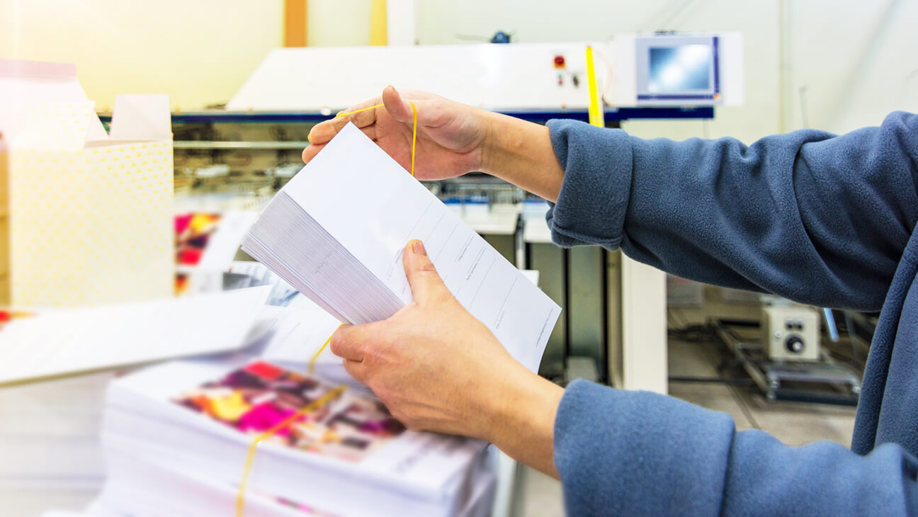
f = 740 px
At what distance from the camera does pixel (132,209) appear? [inches] Roughly 16.2 inches.
When you look at this photo, can you tell me which of the two, the bundle of printed documents at (369,244) or the jacket cuff at (590,183), is positioned farther away from the camera that took it? The jacket cuff is further away.
How far off is pixel (664,205) from whoever took this picture? [inches] Roughly 29.1 inches from the viewpoint.
Estimate the distance from the camera to pixel (92,317). [inches] Looks like 14.8 inches.
